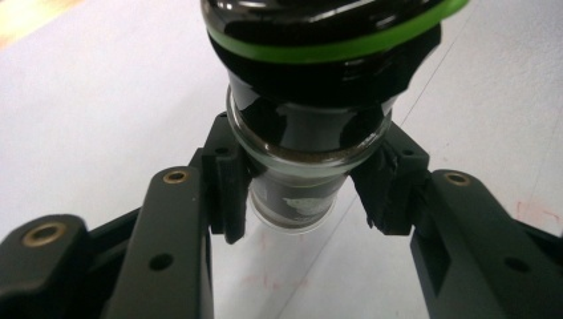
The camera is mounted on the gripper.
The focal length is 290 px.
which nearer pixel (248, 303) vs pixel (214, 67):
pixel (248, 303)
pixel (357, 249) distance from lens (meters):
0.168
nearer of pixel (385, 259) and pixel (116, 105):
pixel (385, 259)
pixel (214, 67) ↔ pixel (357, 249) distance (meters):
0.171
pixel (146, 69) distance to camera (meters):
0.227
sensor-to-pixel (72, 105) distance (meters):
0.210
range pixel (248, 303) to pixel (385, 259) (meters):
0.081
